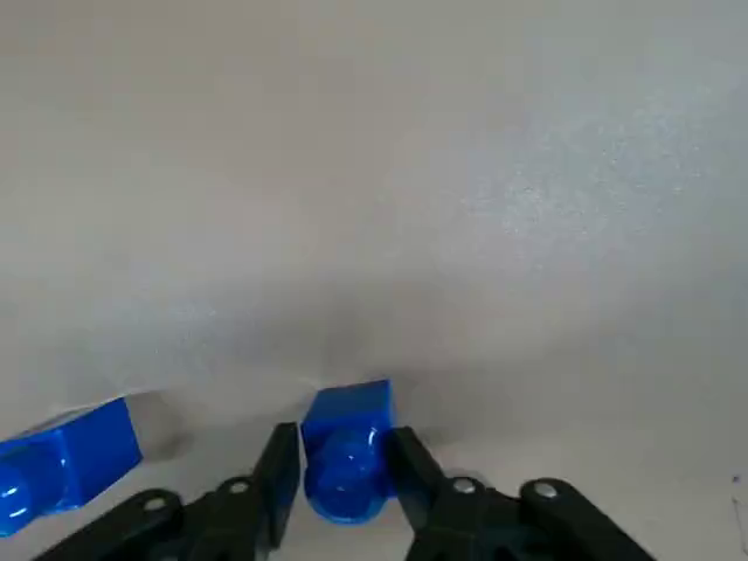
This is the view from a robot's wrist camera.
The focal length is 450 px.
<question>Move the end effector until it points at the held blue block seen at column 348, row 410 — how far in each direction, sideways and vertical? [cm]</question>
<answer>0.1 left and 0.9 up</answer>
